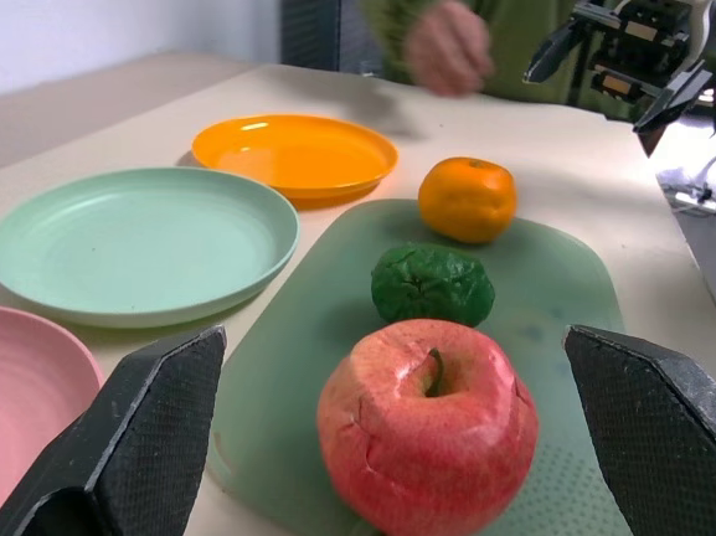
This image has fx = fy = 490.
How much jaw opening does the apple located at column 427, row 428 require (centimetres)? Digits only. 7.1
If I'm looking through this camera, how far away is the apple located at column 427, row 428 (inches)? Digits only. 5.9
